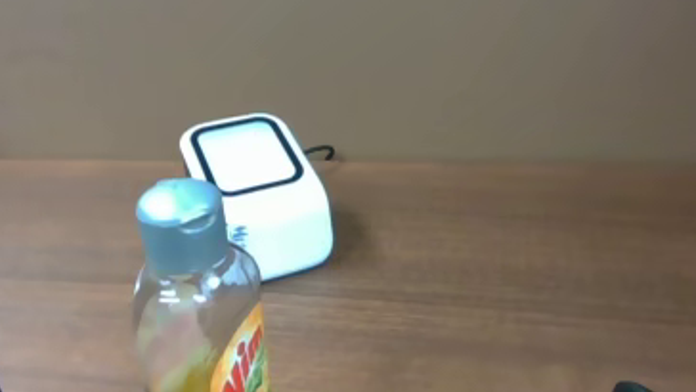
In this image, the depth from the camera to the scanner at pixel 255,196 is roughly 445 mm.
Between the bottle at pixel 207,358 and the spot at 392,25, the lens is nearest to the bottle at pixel 207,358.
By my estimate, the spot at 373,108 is 610 mm from the camera.
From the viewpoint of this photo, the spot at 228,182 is 453 mm away.
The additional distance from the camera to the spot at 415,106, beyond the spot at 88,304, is 167 mm.
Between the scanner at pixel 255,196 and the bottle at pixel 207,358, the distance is 225 mm.
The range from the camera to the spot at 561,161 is 615 mm.
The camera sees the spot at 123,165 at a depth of 661 mm.
